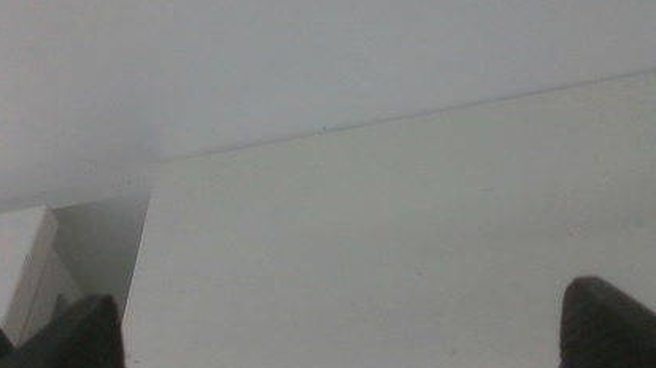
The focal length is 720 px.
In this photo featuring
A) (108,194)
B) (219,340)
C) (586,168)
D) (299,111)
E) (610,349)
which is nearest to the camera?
(610,349)

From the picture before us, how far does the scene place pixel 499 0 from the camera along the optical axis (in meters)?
0.604

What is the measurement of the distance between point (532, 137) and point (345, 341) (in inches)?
9.97

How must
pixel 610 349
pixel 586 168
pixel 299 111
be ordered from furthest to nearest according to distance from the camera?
pixel 299 111 > pixel 586 168 > pixel 610 349

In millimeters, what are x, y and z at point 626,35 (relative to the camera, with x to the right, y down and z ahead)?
(261, -130, 624)

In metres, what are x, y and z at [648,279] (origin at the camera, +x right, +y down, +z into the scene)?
(0.212, 0.064, 0.479)

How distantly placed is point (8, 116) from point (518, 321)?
0.492 m

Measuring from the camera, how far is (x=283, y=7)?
607 millimetres

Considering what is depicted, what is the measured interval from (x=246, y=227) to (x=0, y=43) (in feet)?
0.884

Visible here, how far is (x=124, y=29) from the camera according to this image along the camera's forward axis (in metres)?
0.620

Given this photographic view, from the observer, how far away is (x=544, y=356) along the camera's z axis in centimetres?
45.2

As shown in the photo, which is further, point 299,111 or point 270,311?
point 299,111

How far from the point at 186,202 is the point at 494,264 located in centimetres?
29.0

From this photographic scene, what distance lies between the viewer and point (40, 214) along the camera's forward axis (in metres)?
0.692

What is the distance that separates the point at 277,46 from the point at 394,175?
0.154 metres

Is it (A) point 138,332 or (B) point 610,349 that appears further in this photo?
(A) point 138,332

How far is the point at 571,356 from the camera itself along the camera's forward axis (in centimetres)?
11.5

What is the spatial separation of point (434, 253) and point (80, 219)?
0.403 metres

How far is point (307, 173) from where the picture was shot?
652mm

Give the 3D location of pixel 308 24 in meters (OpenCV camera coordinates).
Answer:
(-0.016, -0.138, 0.617)

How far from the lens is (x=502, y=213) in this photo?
1.827ft

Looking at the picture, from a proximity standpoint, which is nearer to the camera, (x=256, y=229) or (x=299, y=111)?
(x=256, y=229)

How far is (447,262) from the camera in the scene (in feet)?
1.743
